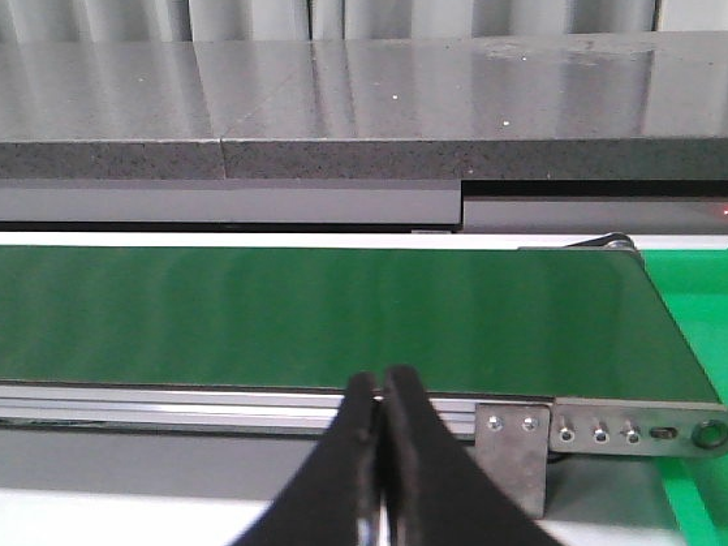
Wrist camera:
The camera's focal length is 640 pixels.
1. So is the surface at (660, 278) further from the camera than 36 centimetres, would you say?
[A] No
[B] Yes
B
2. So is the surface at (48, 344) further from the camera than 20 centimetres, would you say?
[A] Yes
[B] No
A
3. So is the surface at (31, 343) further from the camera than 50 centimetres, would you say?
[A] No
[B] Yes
A
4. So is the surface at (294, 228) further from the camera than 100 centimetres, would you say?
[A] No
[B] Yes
A
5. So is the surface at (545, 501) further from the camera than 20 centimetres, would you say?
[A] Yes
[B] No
A
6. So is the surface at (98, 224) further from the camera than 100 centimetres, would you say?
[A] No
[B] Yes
A
